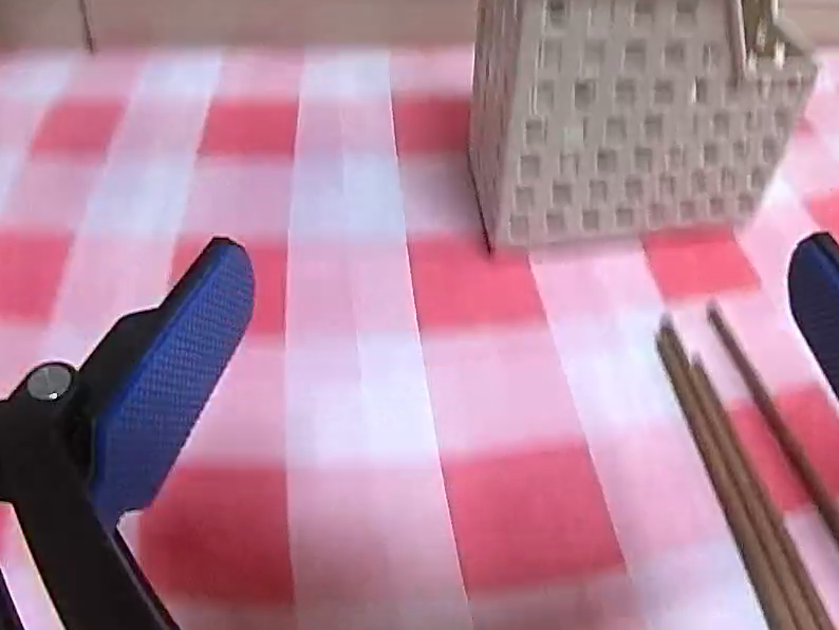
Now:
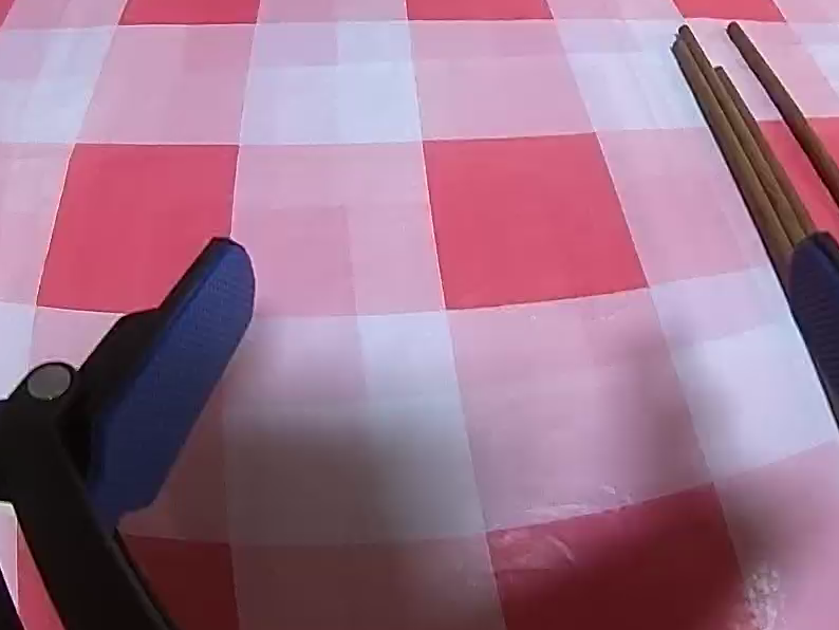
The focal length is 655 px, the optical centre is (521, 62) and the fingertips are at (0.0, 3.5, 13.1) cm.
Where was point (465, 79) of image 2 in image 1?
[473, 393]
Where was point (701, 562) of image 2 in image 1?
out of view
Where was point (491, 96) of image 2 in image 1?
[496, 410]
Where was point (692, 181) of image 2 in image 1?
[669, 474]
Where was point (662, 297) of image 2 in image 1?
[638, 571]
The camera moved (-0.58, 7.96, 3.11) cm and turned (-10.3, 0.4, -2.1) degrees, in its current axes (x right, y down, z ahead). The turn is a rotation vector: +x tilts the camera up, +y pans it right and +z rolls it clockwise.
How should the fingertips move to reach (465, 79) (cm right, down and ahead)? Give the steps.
Same point in image 1: (473, 393)
Lens distortion: too large to triangulate
Depth by eye: about 22.0 cm
Right of the camera = (x - centre x) * depth / focal length = (465 - 521) * 22.0 / 655 = -1.9 cm
Down from the camera = (y - centre y) * depth / focal length = (79 - 62) * 22.0 / 655 = 0.6 cm
Offset = (right, down, depth) - fingertips = (-1.9, 0.6, 22.0) - (0.0, 3.5, 13.1) = (-1.9, -2.9, 8.9) cm
Between the fingers? no
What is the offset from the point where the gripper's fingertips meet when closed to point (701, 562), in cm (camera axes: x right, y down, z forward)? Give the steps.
Same point in image 1: out of view, so can't triangulate
Depth by eye: about 11.4 cm
Right of the camera: about 4.1 cm
Down from the camera: about 11.6 cm
Offset = (right, down, depth) - fingertips = (4.1, 11.6, 11.4) - (0.0, 3.5, 13.1) = (4.1, 8.1, -1.7) cm
Between the fingers? no
